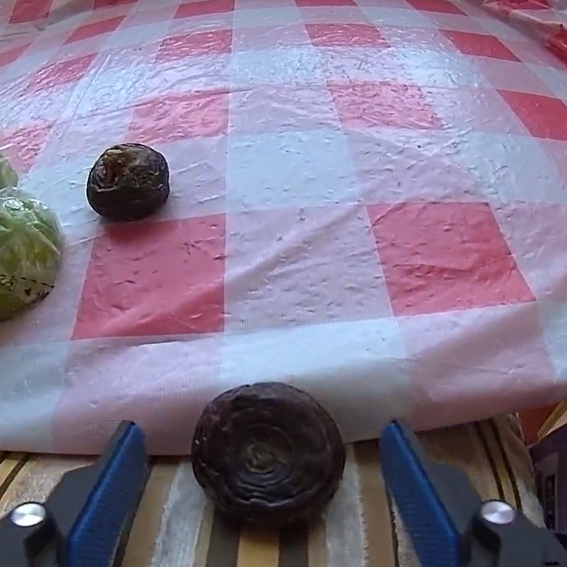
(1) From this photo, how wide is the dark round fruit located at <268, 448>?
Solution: 4.0 cm.
